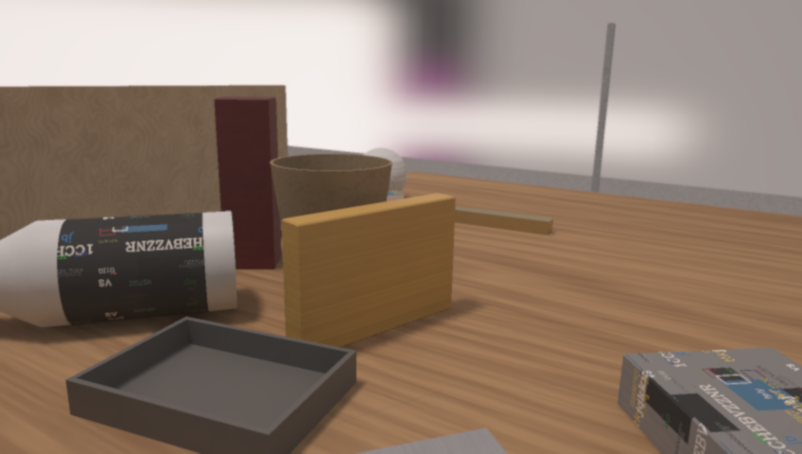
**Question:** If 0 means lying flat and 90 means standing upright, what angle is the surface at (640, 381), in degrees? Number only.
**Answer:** 90

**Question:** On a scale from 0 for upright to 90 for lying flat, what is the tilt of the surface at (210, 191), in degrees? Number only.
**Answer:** 0

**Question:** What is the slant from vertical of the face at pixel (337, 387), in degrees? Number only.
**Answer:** 0

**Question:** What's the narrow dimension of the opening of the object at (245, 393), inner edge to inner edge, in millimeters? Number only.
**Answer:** 62

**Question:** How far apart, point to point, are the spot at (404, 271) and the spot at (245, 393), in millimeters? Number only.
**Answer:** 105

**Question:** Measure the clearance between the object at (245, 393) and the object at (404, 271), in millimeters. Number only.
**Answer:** 7

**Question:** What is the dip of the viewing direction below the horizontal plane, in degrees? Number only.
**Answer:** 14

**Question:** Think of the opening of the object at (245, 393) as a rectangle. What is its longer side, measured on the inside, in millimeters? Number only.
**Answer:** 87

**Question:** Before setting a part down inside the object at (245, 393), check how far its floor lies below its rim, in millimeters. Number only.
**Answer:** 13

